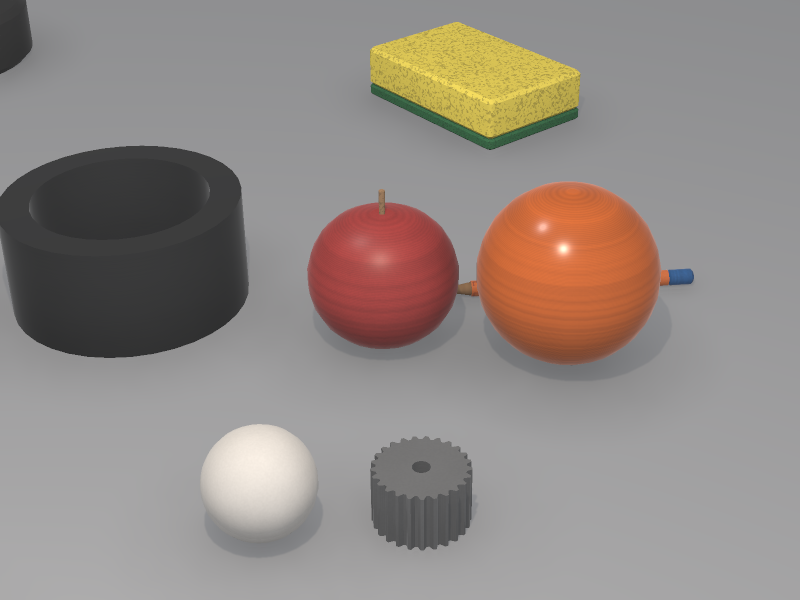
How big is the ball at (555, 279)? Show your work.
Physical span ≈ 7.1 cm
Edge pixels: (486, 314), (650, 232)
Span in the image = √((650 - 486)² + (314 - 232)²) = 183 px
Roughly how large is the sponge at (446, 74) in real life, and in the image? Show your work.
Physical span ≈ 11.8 cm
Edge pixels: (375, 46), (565, 122)
Span in the image = √((565 - 375)² + (122 - 46)²) = 205 px
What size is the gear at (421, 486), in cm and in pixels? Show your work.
Physical span ≈ 3.9 cm
Edge pixels: (421, 439), (421, 550)
Span in the image = 550 - 439 = 111 px
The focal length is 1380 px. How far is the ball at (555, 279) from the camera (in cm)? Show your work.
Distance from the camera = focal length × physical span / span in the image = 1380 × 7.1 / 183 = 53.5 cm
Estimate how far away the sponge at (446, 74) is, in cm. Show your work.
Distance from the camera = focal length × physical span / span in the image = 1380 × 11.8 / 205 = 79.4 cm
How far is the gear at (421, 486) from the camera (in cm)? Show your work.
Distance from the camera = focal length × physical span / span in the image = 1380 × 3.9 / 111 = 48.5 cm
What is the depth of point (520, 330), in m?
0.531
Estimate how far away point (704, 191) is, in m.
0.692
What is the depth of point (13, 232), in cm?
56.1
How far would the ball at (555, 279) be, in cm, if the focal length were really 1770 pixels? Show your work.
Distance from the camera = focal length × physical span / span in the image = 1770 × 7.1 / 183 = 68.7 cm
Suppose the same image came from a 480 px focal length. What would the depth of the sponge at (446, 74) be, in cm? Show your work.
Distance from the camera = focal length × physical span / span in the image = 480 × 11.8 / 205 = 27.6 cm
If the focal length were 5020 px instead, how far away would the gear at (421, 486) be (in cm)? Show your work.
Distance from the camera = focal length × physical span / span in the image = 5020 × 3.9 / 111 = 176.4 cm
